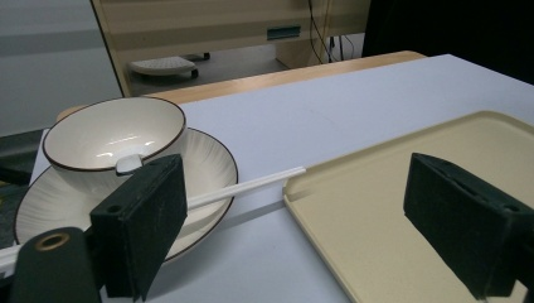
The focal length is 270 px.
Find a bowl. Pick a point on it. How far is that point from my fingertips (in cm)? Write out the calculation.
Where the fingertips would meet: pixel (290, 169), depth ≈ 11.4 cm
Bowl: pixel (122, 131), depth ≈ 28.4 cm
Ahead = object depth − fingertip depth = 28.4 − 11.4 = 17.0 cm
Right of the fingertips ≈ -16.0 cm
Down from the fingertips ≈ -2.8 cm
Total distance = √(ahead² + right² + down²) = √(17.0² + (-16.0)² + (-2.8)²) = 23.5 cm
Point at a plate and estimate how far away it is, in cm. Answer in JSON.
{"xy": [54, 207], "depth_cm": 24.5}
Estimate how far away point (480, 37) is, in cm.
88.1
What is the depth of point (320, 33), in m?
1.605
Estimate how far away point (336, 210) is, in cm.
26.6
